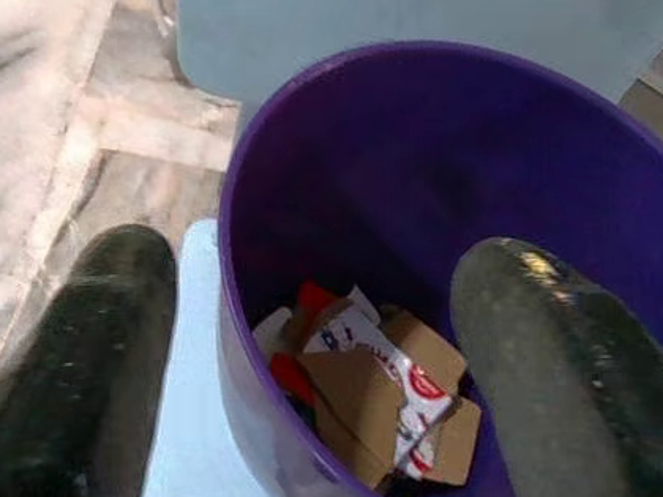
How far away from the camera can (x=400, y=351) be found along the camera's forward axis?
53.3cm

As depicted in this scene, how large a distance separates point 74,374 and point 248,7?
42.6cm

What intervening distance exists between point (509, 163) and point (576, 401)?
15.16 inches

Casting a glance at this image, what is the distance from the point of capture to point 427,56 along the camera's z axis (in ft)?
1.221

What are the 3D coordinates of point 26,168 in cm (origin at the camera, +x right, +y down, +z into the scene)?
(-45.3, -11.9, 91.5)

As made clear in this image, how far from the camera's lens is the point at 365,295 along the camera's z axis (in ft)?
1.855

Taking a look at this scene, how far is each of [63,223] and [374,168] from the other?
0.603 meters

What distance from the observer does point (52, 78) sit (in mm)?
1006

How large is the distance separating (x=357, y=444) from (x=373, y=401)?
0.114ft

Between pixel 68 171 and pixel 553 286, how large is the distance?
3.128 feet

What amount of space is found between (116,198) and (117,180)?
0.101ft

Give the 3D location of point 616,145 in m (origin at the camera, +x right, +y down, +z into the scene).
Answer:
(0.170, -0.062, 0.399)

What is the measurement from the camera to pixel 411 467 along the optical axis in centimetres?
50.5

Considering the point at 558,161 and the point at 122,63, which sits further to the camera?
the point at 122,63

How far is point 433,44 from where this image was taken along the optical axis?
1.216ft

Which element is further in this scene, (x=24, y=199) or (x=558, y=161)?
(x=24, y=199)

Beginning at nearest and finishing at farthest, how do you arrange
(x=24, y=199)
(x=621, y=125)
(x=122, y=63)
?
(x=621, y=125) → (x=24, y=199) → (x=122, y=63)

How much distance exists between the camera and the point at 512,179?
17.61 inches

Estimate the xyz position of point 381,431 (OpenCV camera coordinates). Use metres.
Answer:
(0.036, 0.135, 0.492)

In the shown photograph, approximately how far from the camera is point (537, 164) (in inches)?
16.95

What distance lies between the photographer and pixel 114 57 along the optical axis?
3.474ft

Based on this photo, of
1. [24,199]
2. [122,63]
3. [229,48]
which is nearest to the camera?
[229,48]
